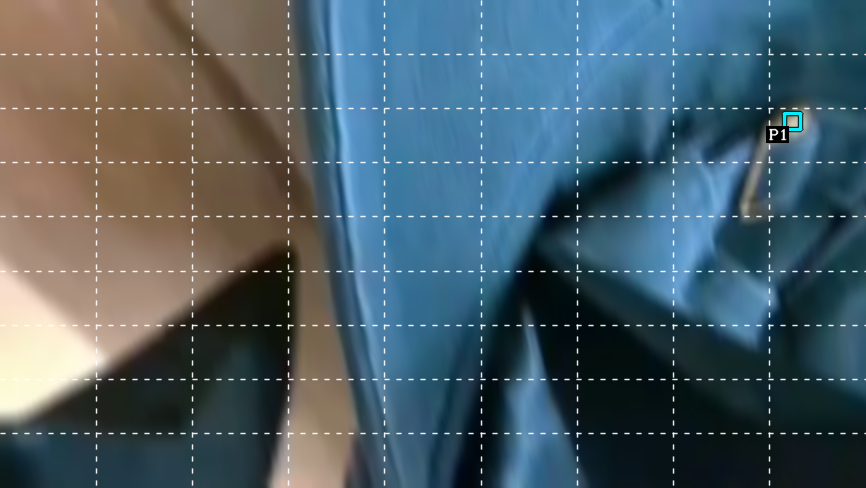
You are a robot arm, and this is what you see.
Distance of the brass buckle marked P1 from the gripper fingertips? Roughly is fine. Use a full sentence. The brass buckle marked P1 is located 7 centimeters from the end effector's fingertips.
